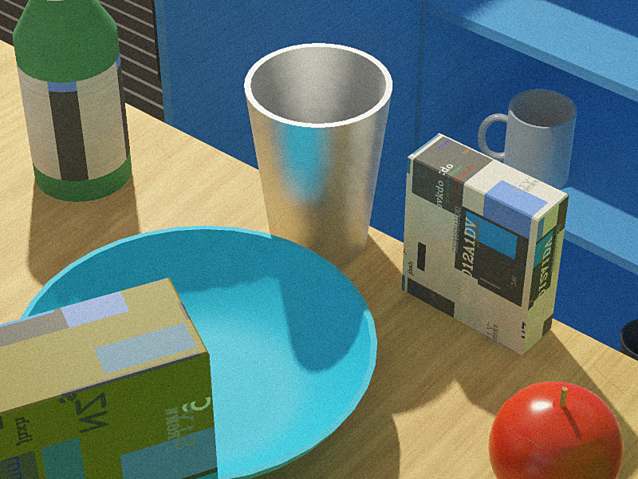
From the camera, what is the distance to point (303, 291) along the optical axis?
0.754 m

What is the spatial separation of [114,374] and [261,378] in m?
0.259

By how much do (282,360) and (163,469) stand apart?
234 mm

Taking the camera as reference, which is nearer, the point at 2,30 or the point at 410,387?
the point at 410,387

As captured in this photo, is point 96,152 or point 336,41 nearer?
point 96,152

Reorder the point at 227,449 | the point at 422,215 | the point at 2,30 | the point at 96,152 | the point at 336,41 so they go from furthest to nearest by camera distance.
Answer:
the point at 2,30 > the point at 336,41 > the point at 96,152 > the point at 422,215 > the point at 227,449

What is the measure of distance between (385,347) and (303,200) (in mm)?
86

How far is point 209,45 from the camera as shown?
1.572 metres

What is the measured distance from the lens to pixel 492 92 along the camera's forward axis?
6.876 feet

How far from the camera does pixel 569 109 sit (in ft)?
6.340

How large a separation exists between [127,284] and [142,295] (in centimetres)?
25.8

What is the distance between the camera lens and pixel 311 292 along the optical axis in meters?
0.752

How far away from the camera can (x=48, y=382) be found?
18.70 inches

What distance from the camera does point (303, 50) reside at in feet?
2.559

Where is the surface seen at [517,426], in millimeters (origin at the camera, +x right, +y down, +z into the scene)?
(87, 82, 647)

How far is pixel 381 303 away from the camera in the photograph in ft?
2.557

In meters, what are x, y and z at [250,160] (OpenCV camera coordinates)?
(-0.079, -0.092, 1.722)
